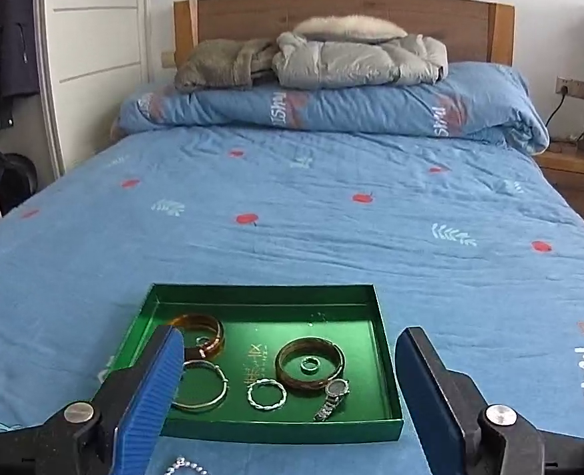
What is the distance between the camera and pixel <391, 233>, in cm? 72.5 cm.
What is the distance between the camera and the green tray at <259, 294>, in cm? 53.6 cm.
What is the distance between the camera and pixel <65, 292>, in cm? 56.4 cm.
What is the distance between the camera and pixel <373, 351>, in cm? 46.2 cm.
What is the distance between the camera and pixel <252, 204>, in cm? 83.8 cm.
